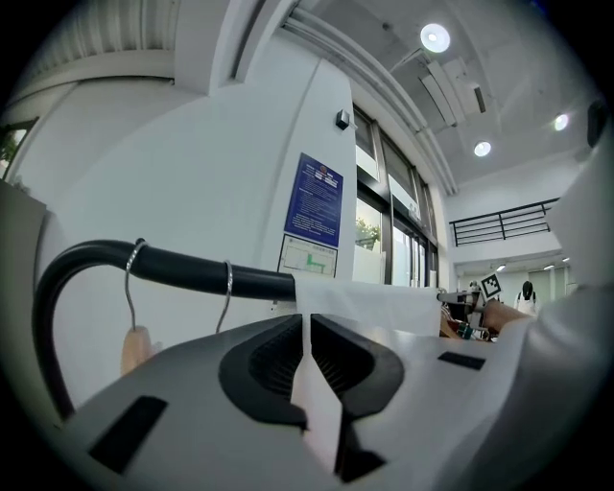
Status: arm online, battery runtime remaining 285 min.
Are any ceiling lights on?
Yes, several ceiling lights are on.

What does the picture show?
A wide-angle view from a gripper near a black rail with hanger hooks, in a white room with tall windows and a blue sign on the wall.

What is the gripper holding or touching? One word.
Cloth

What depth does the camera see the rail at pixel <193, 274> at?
8 cm

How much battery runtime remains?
285 min

